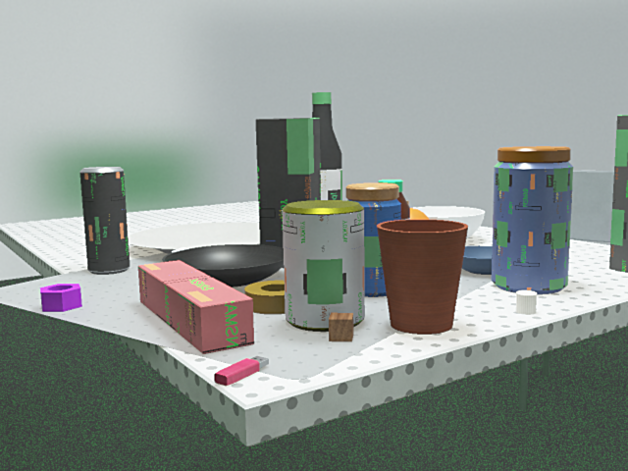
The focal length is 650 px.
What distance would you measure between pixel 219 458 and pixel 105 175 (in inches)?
59.11

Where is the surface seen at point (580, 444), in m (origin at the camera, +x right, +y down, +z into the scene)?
(0.869, 0.680, 2.131)

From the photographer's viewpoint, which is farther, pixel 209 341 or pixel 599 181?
pixel 599 181

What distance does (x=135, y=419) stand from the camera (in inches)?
93.75

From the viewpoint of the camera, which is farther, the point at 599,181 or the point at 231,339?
the point at 599,181

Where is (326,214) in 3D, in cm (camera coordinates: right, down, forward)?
(1.0, -1.8, 55.8)

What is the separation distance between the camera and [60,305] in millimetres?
660

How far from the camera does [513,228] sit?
0.683 metres

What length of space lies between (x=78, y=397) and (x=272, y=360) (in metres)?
2.327

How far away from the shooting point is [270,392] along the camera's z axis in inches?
17.73

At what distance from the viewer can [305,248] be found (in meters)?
0.566

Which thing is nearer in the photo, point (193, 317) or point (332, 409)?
point (332, 409)

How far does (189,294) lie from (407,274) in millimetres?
186

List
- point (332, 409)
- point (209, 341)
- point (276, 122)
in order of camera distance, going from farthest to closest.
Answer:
point (276, 122) > point (209, 341) > point (332, 409)

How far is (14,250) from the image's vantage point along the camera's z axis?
3.771 feet

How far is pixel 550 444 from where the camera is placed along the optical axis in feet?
6.983

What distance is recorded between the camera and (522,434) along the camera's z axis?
220.6 centimetres

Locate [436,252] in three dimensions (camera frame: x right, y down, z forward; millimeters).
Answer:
(102, 14, 544)

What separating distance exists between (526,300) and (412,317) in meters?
0.127

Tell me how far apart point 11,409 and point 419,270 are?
2.388 m

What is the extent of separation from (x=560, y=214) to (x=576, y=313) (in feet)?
0.359

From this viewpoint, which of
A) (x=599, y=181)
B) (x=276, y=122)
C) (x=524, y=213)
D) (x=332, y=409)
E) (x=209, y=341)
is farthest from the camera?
(x=599, y=181)

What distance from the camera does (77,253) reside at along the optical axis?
0.979 meters
